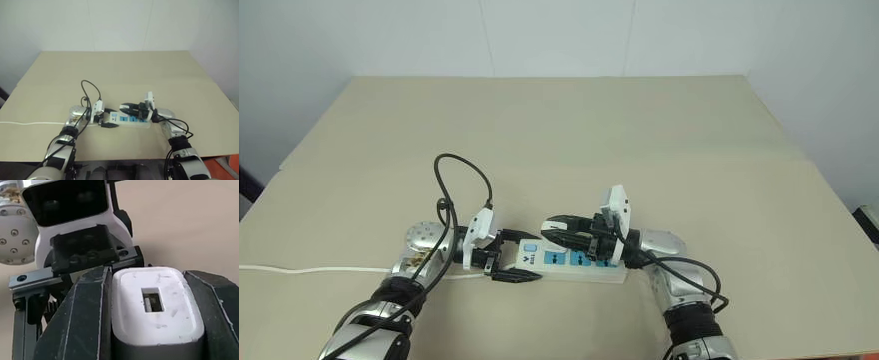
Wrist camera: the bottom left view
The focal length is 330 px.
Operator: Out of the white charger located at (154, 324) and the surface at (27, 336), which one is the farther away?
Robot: the surface at (27, 336)
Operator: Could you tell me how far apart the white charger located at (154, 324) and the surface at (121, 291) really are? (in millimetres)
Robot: 14 mm
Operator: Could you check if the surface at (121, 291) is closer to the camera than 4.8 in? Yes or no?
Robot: yes
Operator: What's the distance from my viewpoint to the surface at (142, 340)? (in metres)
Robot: 0.076 m
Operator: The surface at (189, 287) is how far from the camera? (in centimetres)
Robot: 9.0 cm
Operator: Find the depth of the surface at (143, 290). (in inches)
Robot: 3.5 in
